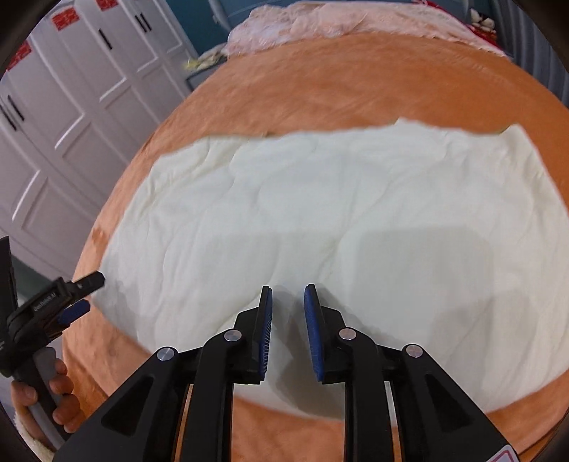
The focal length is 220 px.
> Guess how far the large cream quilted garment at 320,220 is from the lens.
15.7 cm
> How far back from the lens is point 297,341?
12.3 cm
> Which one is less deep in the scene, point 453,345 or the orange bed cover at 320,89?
Point 453,345
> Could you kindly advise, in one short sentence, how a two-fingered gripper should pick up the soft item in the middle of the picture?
Pinch a fold or an edge of the fabric firmly and lift it slowly so that it doesn't slip or snag.
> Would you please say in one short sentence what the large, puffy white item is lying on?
It is lying on an orange-brown cloth surface.
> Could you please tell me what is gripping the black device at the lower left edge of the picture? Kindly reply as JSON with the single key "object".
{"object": "a person's hand"}
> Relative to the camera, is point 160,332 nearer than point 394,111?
Yes
